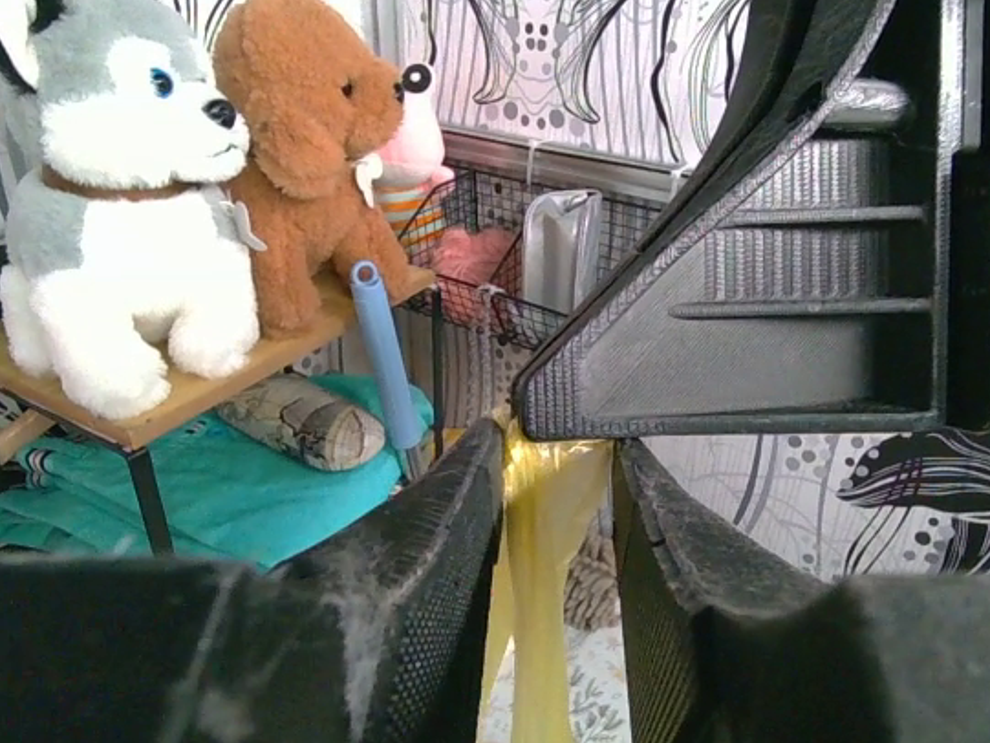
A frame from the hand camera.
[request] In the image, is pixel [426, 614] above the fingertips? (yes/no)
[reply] no
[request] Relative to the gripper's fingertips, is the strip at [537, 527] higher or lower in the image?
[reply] lower
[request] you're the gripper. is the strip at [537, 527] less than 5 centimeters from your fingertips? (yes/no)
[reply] yes
